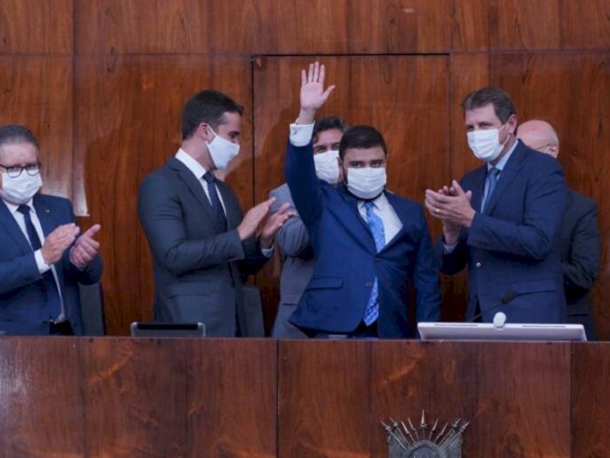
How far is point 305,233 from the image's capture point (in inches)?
378

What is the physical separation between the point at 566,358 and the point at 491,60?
13.8ft

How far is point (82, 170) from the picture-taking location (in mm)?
11611

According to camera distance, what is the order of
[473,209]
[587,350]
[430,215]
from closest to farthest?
1. [587,350]
2. [473,209]
3. [430,215]

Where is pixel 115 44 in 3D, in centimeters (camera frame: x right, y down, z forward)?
(-78, -76, 1160)

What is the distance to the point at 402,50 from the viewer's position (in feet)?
37.6

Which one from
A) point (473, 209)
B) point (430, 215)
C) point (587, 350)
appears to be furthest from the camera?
point (430, 215)

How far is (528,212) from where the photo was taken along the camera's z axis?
8.93 metres

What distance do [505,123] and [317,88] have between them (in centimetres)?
68

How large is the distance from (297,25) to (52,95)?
106 centimetres

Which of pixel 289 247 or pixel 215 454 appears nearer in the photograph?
pixel 215 454

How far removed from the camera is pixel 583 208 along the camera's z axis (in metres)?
9.98

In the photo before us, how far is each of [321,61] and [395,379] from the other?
4.22 m

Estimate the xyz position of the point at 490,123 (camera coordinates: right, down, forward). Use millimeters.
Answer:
(609, -346, 9203)

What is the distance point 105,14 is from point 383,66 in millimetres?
1179

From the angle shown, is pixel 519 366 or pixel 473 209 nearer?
pixel 519 366

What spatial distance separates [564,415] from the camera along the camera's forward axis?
7255 millimetres

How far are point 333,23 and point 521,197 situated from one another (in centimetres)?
264

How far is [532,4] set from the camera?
37.3 feet

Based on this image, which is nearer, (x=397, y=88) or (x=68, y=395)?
(x=68, y=395)

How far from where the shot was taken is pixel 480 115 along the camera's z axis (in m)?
9.23

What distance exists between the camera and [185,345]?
7.58m

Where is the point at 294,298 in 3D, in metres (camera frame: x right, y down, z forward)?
(-0.04, 0.24, 9.77)
